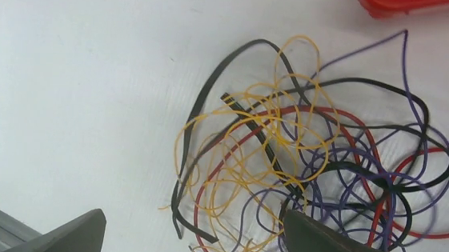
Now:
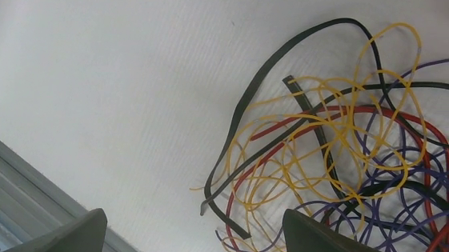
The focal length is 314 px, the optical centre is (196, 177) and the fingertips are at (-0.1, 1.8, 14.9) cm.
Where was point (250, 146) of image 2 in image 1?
[202, 158]
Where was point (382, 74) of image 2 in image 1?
[296, 78]
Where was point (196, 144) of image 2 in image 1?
[157, 166]
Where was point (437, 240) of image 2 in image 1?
[378, 211]
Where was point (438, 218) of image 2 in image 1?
[376, 192]
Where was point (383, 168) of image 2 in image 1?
[316, 155]
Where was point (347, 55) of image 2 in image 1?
[265, 68]
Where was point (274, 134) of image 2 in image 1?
[221, 144]
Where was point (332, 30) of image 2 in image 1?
[251, 52]
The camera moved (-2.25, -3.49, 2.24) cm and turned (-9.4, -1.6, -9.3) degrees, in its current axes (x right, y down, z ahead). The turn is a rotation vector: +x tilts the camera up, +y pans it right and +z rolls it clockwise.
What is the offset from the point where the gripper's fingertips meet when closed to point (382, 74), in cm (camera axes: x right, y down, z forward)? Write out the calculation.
In image 1: (296, 78)
Lens distortion: small
With the camera's turn undone = (296, 78) rotated by (9.4, 1.6, 9.3) degrees = (333, 37)
Disparity in x = 333 - 382 = -49 px
Pixels from centre = 333 - 196 = 137 px
Depth = (focal length * move right - pixels from centre * move ahead) / disparity = (314 * (-2.25) - 137 * 2.24) / (-49) = (-706.5 - 306.88) / (-49) = -1013.38 / (-49) = 20.7 cm
Right of the camera = (x - centre x) * depth / focal length = (382 - 196) * 20.7 / 314 = 12.3 cm
Down from the camera = (y - centre y) * depth / focal length = (74 - 177) * 20.7 / 314 = -6.8 cm
Offset = (right, down, depth) - fingertips = (12.3, -6.8, 20.7) - (-0.1, 1.8, 14.9) = (12.4, -8.6, 5.8) cm
Between the fingers? no
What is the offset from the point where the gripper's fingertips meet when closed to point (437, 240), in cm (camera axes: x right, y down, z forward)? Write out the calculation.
In image 1: (378, 211)
Lens distortion: small
With the camera's turn undone = (378, 211) rotated by (9.4, 1.6, 9.3) degrees = (384, 189)
Disparity in x = 384 - 437 = -53 px
Pixels from centre = 384 - 196 = 188 px
Depth = (focal length * move right - pixels from centre * move ahead) / disparity = (314 * (-2.25) - 188 * 2.24) / (-53) = (-706.5 - 421.12) / (-53) = -1127.62 / (-53) = 21.3 cm
Right of the camera ≈ 16.5 cm
Down from the camera ≈ 4.4 cm
Offset = (right, down, depth) - fingertips = (16.5, 4.4, 21.3) - (-0.1, 1.8, 14.9) = (16.6, 2.6, 6.4) cm
Between the fingers? no
